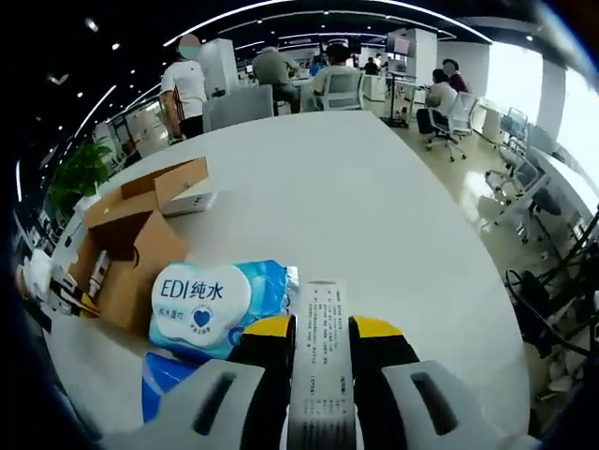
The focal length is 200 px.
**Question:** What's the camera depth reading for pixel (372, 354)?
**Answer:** 6.8 cm

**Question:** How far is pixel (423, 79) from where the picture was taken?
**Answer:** 218.1 cm

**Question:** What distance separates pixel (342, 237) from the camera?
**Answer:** 25.9 cm

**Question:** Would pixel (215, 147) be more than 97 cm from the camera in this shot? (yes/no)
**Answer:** no

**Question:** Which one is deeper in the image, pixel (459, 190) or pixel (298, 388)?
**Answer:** pixel (459, 190)

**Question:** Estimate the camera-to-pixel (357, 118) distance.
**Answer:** 64.0 cm

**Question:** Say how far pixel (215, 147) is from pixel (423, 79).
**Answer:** 351.2 cm

